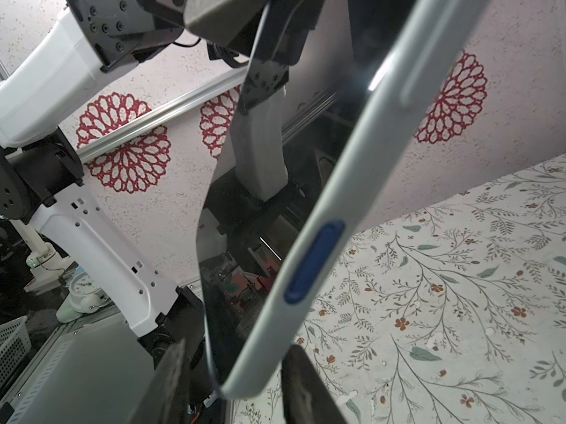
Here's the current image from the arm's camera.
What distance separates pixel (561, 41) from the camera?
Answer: Approx. 63.0 centimetres
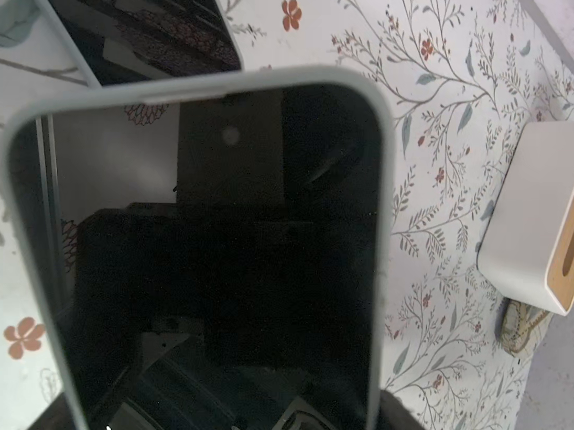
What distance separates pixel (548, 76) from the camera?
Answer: Approx. 48.8 centimetres
